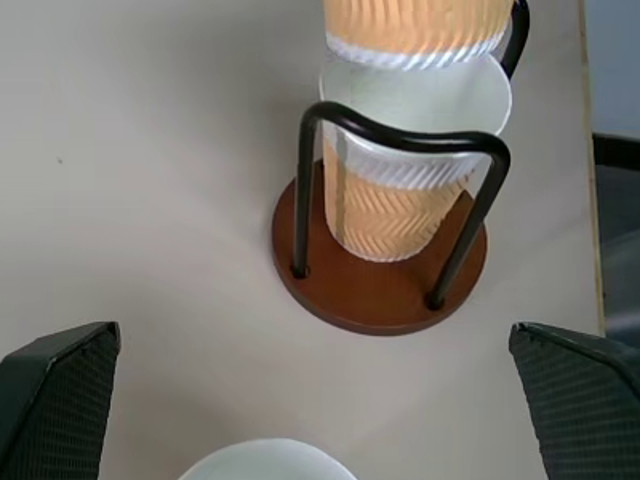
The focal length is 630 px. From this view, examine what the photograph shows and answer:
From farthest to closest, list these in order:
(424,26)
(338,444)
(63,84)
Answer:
(63,84) → (338,444) → (424,26)

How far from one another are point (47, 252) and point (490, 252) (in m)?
0.23

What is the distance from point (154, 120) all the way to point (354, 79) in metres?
0.17

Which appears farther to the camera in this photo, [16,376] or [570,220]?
[570,220]

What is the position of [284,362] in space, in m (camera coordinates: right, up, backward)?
(-0.017, -0.058, -0.294)

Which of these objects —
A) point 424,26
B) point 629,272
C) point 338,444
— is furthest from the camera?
point 629,272

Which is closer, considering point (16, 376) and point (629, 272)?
point (16, 376)

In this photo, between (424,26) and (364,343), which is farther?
(364,343)

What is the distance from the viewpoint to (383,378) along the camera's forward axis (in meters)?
0.29

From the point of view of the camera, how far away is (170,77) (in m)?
0.38

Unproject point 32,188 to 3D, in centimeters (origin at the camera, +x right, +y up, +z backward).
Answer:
(-15.8, 2.9, -33.7)

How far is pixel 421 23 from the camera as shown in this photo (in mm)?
194

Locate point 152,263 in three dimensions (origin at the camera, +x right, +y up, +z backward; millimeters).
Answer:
(-85, -12, -316)

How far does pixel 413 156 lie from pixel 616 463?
0.507ft

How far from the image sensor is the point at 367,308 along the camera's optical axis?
0.980 feet

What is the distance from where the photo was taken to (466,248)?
26.6 cm

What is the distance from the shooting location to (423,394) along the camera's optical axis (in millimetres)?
290

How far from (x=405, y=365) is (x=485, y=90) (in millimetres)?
127

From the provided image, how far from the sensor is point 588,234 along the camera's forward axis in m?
0.34

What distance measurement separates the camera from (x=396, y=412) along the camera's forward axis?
286 millimetres

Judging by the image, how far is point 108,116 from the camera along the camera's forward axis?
364 millimetres

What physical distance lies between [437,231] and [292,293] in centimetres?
7.8

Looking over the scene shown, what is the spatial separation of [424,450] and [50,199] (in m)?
0.23
